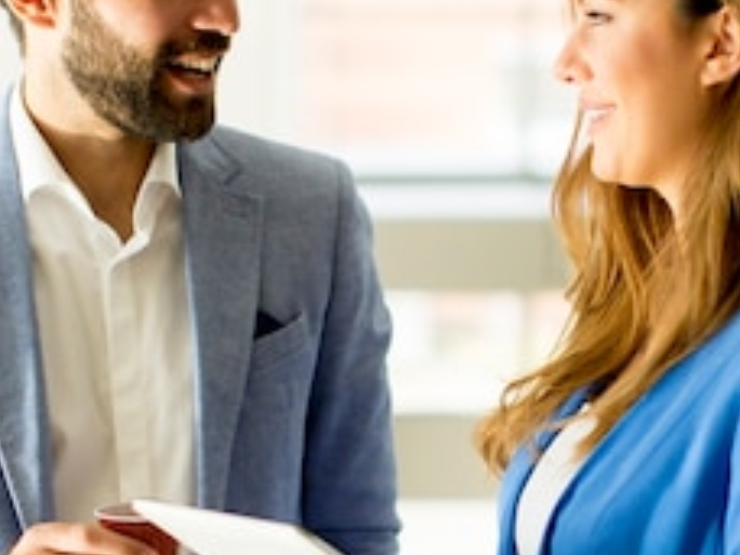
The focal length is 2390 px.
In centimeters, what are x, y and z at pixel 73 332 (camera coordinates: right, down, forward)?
(-24, 4, 191)

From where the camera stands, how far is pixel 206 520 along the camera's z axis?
1531 mm

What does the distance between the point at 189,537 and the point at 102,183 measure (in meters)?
0.45

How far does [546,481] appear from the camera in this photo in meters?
1.73

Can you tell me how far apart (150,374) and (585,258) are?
362 mm

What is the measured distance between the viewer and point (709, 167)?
5.44 feet

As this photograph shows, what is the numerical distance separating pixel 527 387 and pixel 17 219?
1.38ft

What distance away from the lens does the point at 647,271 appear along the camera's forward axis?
6.11 feet

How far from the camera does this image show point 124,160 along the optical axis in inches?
76.5

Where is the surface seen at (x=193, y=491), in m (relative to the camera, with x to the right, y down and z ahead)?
(-0.14, 0.17, 1.89)

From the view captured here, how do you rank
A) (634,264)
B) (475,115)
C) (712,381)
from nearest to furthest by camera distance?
(712,381) → (634,264) → (475,115)

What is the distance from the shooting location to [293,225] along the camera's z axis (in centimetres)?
196

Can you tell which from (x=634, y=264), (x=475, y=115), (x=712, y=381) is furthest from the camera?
(x=475, y=115)

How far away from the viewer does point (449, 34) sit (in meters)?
13.3

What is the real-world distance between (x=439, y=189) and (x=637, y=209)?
36.0 ft

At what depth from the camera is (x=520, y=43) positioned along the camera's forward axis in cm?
1320

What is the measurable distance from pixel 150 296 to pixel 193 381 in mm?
80

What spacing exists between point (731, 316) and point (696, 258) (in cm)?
5

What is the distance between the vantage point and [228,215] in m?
1.93

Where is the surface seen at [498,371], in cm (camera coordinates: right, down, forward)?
(64, 47, 1196)

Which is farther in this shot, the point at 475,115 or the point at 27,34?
the point at 475,115

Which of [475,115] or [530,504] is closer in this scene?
[530,504]

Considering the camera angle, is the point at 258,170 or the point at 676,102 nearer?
the point at 676,102
